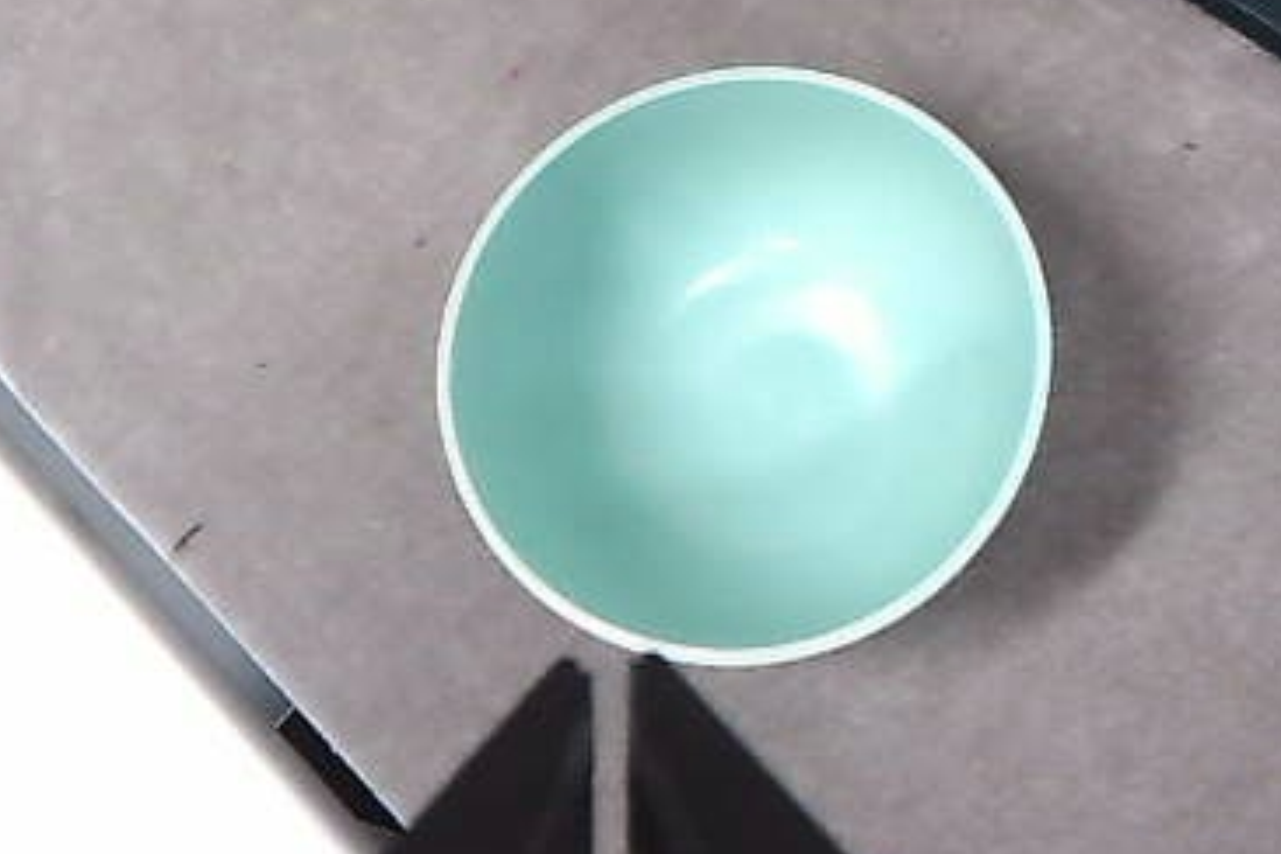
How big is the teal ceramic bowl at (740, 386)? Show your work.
Physical size ≈ 11.7 cm
Edge pixels: (439, 367), (1048, 367)
Apparent size = 1048 - 439 = 609 px
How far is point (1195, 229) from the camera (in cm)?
34.1
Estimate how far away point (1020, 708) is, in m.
0.321
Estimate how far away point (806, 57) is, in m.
0.380
